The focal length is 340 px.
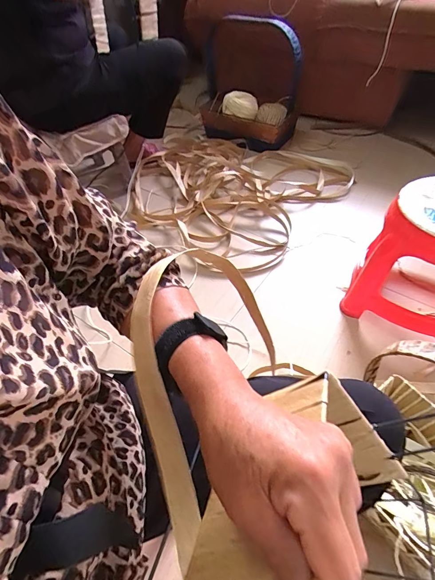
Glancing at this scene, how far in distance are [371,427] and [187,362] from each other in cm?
20.0

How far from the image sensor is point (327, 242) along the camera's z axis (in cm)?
117.7

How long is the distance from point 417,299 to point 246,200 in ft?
2.165

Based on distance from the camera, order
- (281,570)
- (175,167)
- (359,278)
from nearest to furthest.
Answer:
1. (281,570)
2. (359,278)
3. (175,167)

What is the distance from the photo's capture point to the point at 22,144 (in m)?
0.219

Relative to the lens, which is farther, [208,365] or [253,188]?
[253,188]

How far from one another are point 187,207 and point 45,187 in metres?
1.123

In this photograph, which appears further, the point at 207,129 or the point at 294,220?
the point at 207,129

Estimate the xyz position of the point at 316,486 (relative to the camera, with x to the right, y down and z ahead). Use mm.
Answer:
(47, 94, 162)

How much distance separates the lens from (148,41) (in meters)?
1.232

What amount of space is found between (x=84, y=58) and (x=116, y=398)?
3.667 feet

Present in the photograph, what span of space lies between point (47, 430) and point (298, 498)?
151 mm

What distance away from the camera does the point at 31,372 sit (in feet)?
0.622

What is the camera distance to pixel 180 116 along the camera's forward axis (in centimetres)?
189.4

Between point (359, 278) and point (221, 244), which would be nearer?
point (359, 278)

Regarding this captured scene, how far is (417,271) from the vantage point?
107.2cm

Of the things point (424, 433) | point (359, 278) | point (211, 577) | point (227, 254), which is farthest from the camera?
point (227, 254)

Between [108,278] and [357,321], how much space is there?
83.4 centimetres

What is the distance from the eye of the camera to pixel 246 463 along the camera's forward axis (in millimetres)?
180

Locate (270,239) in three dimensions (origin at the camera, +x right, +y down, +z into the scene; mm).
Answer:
(193, -183, 1215)

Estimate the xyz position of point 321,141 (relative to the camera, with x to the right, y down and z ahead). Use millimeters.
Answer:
(532, -762, 1731)

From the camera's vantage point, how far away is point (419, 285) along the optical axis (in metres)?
1.040

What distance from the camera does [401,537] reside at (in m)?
0.535
